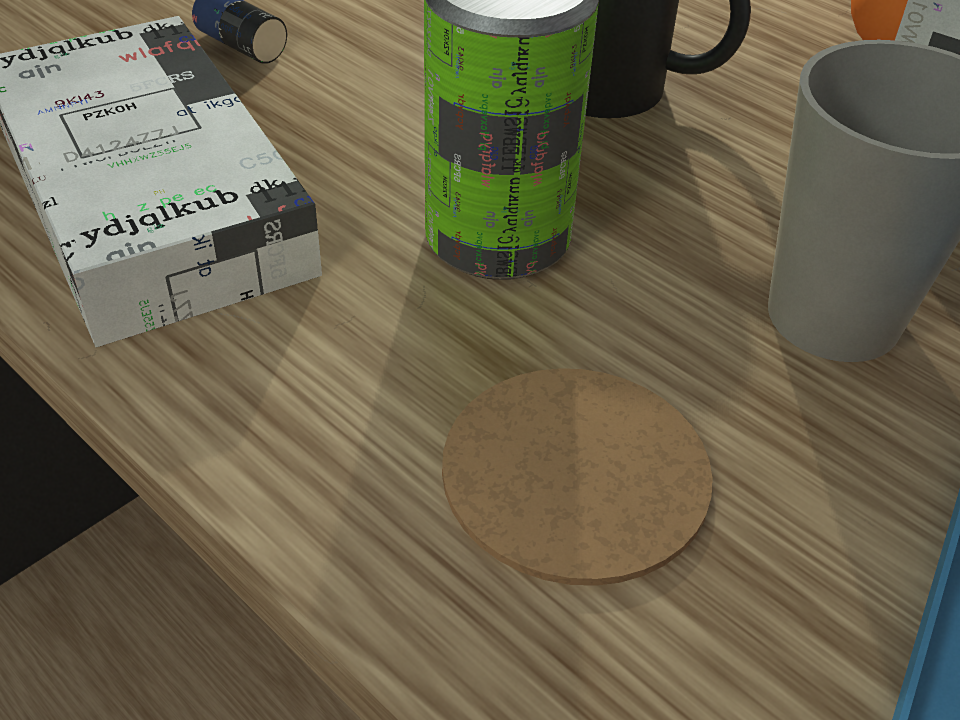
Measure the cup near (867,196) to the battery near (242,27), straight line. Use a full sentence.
The battery near (242,27) lies at a distance from the cup near (867,196) of about 35.2cm.
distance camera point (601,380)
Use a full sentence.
By my estimate, point (601,380) is 42.2cm from the camera.
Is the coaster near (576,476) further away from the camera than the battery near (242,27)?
No
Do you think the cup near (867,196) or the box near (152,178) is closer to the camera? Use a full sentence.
Of the two, the cup near (867,196) and the box near (152,178), the one nearest the camera is the cup.
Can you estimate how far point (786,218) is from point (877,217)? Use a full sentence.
A straight line from point (877,217) to point (786,218) would be 4.4cm long.
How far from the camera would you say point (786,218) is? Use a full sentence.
Measured from the camera, point (786,218) is 41.8cm away.
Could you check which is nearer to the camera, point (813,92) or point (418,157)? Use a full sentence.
Of point (813,92) and point (418,157), the camera is closer to point (813,92).
